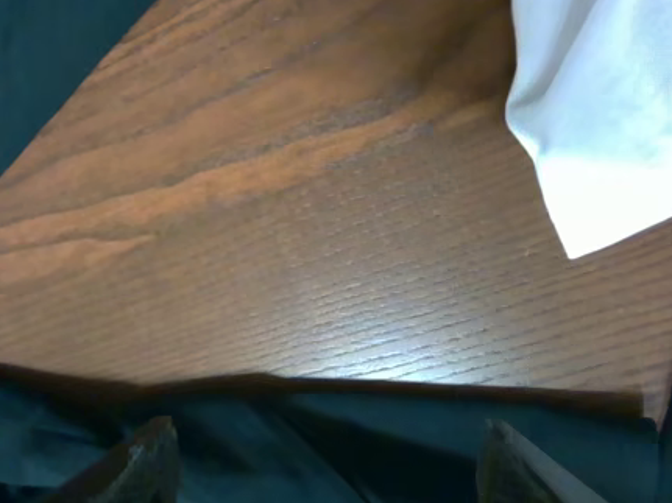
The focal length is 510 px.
**Question:** What's the spacing between the jaw tips and the black cloth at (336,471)? Round it.
**Answer:** 0.14 meters

